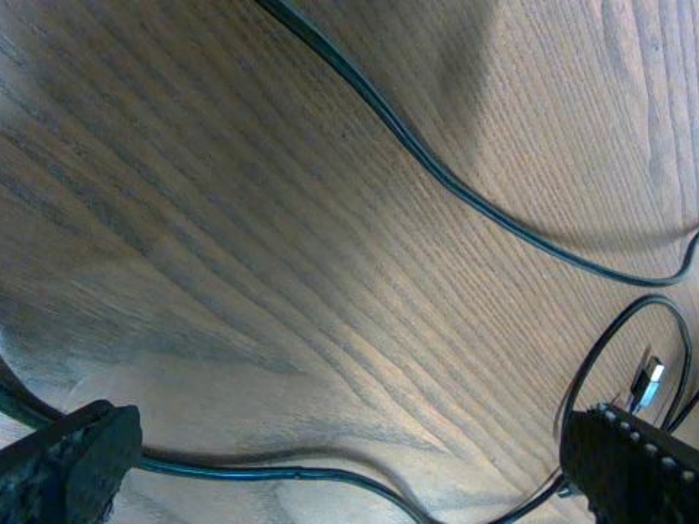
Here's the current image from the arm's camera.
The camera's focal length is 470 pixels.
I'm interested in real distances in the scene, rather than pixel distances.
<question>So how far is point (326,318) from point (421,117)?</question>
<answer>The real-world distance between point (326,318) and point (421,117) is approximately 7.7 cm.</answer>
<question>From point (386,95), how far is point (47,204)?</question>
<answer>Going straight from point (386,95) to point (47,204) covers 10.0 cm.</answer>
<question>How far does the camera sit from point (47,204)?</question>
<answer>The distance between the lens and point (47,204) is 11.3 cm.</answer>
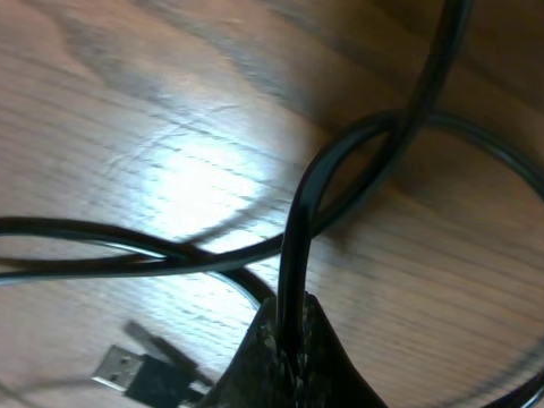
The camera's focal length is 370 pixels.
<question>So how far is point (110,316) from point (484,212)?</question>
<answer>The real-world distance between point (110,316) and point (484,212) is approximately 13.3 cm.</answer>
<question>From point (367,155), how far is point (92,328)?</question>
<answer>Going straight from point (367,155) to point (92,328) covers 12.3 cm.</answer>
<question>How far does the camera sit from point (92,328)?</question>
<answer>The distance between the lens and point (92,328) is 14.4 cm.</answer>
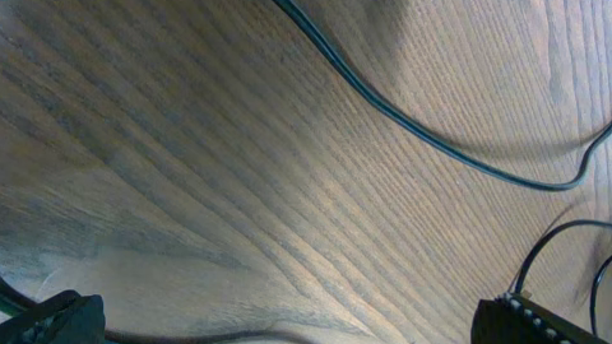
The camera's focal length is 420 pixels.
<question>So how far is point (399,205) from point (219,33)?</question>
<answer>The real-world distance between point (399,205) and point (219,33) is approximately 12.5 cm.</answer>
<question>From point (314,148), how far is point (346,264)?</question>
<answer>Going straight from point (314,148) to point (346,264) covers 6.7 cm.</answer>
<question>How far does the camera sit from point (314,148)?</question>
<answer>The distance between the lens and point (314,148) is 16.9 cm.</answer>
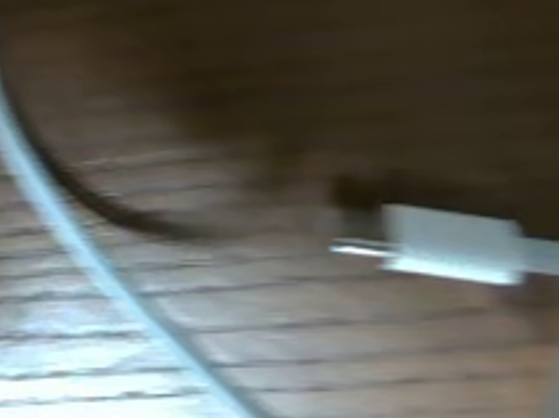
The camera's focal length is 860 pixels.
<question>So how far is point (300,318) from point (324,27)?</question>
<answer>The real-world distance between point (300,318) and point (324,27) is approximately 4.0 cm.</answer>
<question>From point (525,125), how far is point (250,194)?</question>
<answer>Going straight from point (525,125) to point (250,194) covers 3.7 cm.</answer>
<question>How far does the camera sit from point (419,247)?</question>
<answer>The distance between the lens and point (419,247) is 12.3 cm.</answer>
